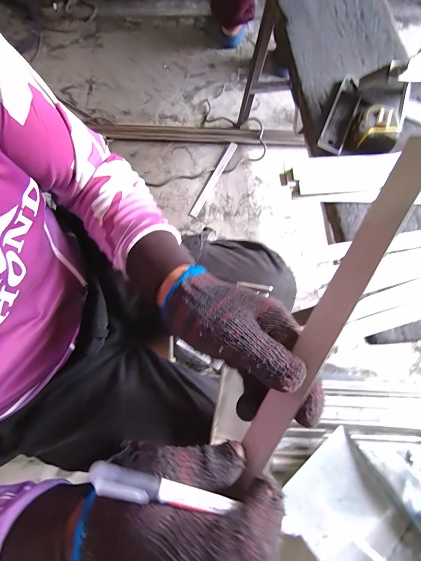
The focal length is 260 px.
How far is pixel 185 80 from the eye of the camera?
40.41 inches

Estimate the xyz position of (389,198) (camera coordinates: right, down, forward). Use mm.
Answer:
(126, -57, 179)

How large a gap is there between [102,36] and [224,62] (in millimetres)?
506

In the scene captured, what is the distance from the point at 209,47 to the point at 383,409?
1.443 m

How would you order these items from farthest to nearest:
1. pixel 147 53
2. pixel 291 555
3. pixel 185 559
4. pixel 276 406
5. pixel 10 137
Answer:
pixel 147 53 > pixel 291 555 > pixel 10 137 > pixel 276 406 > pixel 185 559

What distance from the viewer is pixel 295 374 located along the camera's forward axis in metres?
0.176

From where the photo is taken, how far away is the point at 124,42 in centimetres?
107.2

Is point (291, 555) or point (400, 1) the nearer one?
point (291, 555)

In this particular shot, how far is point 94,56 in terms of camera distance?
3.504ft

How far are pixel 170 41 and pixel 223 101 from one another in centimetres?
37.1

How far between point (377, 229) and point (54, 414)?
0.410 metres

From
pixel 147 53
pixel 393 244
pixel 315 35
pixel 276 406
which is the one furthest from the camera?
pixel 147 53

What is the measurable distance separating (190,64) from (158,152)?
40.4 centimetres

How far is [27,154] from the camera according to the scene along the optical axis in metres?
0.241

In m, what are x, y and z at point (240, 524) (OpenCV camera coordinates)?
(0.018, 0.144, 0.151)

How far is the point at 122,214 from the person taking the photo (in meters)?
0.286

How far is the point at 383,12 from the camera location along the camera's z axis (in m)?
0.573

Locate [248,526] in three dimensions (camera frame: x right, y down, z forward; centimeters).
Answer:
(2.2, 14.4, 15.0)

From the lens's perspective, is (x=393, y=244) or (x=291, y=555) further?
(x=291, y=555)

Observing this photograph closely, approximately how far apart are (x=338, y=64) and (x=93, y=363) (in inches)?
28.79

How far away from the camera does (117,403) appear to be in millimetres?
336

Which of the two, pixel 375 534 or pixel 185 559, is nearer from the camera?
pixel 185 559

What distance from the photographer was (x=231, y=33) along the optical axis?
102.3 cm
